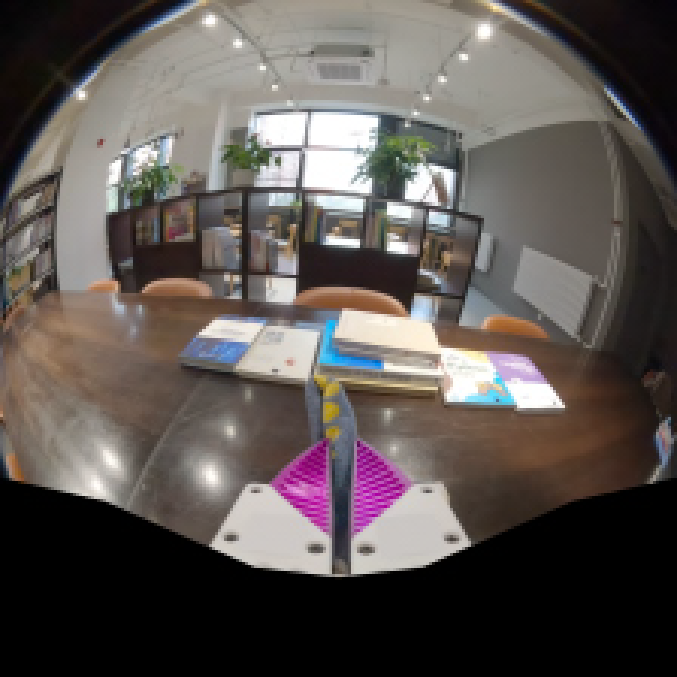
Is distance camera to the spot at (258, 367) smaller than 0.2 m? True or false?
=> false
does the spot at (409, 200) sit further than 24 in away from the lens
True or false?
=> true
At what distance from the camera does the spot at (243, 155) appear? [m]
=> roughly 1.440 m
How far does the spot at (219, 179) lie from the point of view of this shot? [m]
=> roughly 4.789 m
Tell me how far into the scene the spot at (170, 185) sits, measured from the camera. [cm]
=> roughly 158.2 cm
